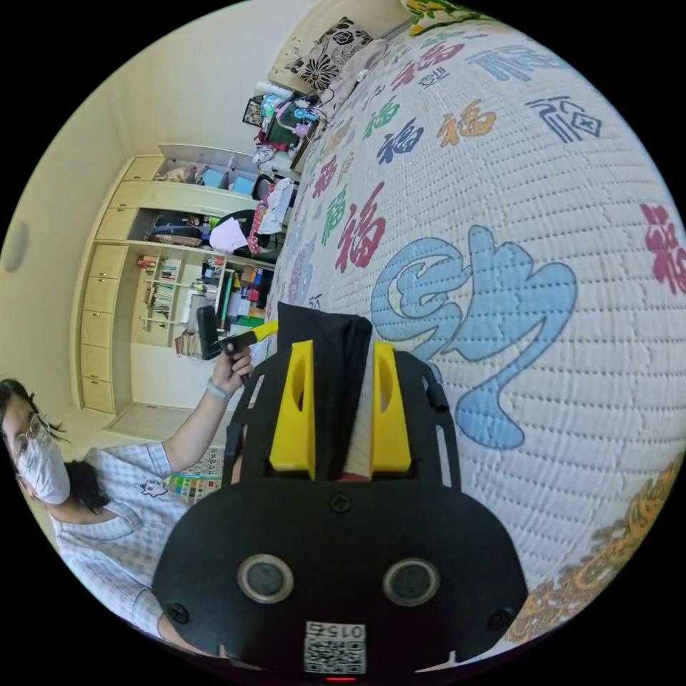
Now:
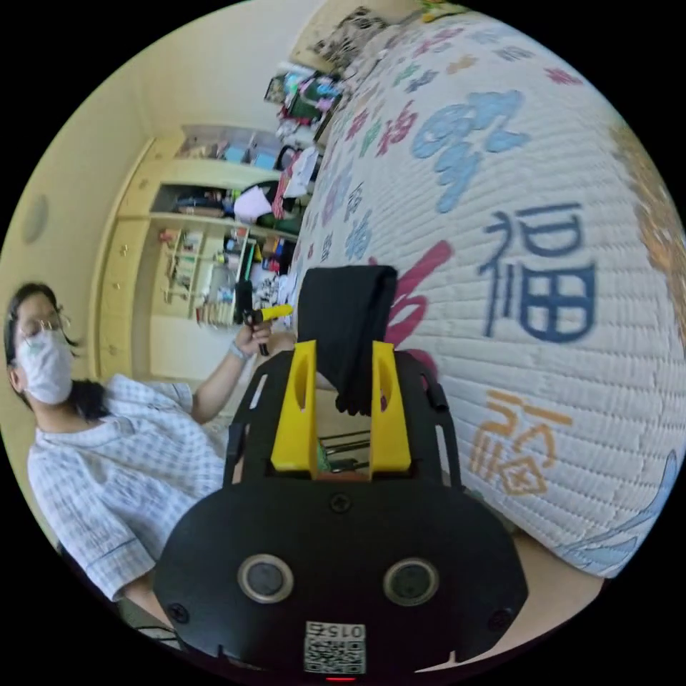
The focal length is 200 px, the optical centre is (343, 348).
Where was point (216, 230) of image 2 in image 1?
[195, 257]
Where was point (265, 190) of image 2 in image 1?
[241, 221]
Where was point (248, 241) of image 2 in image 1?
[226, 270]
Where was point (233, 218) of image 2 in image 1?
[210, 247]
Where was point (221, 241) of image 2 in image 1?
[200, 268]
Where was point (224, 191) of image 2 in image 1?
[202, 216]
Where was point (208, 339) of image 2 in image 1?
[189, 368]
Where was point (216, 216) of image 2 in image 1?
[194, 245]
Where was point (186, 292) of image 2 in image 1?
[165, 321]
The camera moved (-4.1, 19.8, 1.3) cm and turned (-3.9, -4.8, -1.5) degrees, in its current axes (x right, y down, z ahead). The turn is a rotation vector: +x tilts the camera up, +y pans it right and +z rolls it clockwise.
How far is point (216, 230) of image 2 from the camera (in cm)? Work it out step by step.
In image 1: (195, 257)
Lens distortion: too large to triangulate
Depth ≈ 202.0 cm
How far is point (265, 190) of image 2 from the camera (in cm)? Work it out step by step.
In image 1: (241, 221)
Lens distortion: too large to triangulate
Depth ≈ 144.2 cm
